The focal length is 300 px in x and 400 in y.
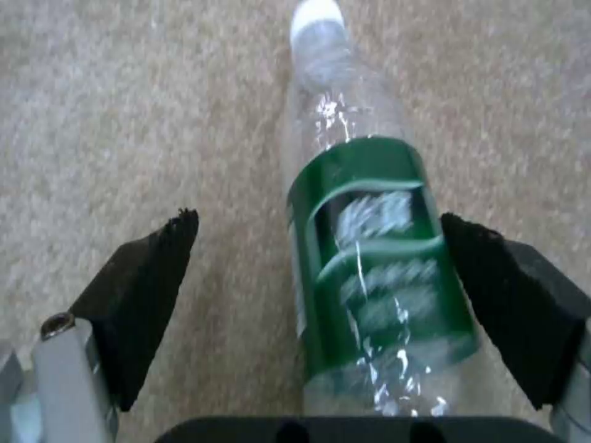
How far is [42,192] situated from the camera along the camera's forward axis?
15.4 centimetres

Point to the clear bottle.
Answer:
(363, 257)

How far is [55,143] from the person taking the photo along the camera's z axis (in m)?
0.165

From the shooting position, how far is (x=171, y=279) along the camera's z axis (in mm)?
97

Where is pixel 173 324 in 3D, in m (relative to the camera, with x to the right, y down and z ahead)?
(-0.056, 0.035, 0.138)

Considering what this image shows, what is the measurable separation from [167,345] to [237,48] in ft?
0.474

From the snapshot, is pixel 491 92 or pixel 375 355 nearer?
pixel 375 355

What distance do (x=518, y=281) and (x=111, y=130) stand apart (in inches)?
7.71

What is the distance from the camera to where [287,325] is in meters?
0.141

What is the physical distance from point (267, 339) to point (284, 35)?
0.152 metres

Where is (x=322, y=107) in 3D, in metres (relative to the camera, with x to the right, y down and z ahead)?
(0.010, -0.034, 0.119)

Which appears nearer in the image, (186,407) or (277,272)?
(186,407)

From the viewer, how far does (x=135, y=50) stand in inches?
7.53

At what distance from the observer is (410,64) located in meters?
0.205

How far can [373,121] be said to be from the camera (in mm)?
111

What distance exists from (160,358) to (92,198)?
7.5cm

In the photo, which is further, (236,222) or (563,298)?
(236,222)

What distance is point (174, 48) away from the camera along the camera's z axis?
194 millimetres
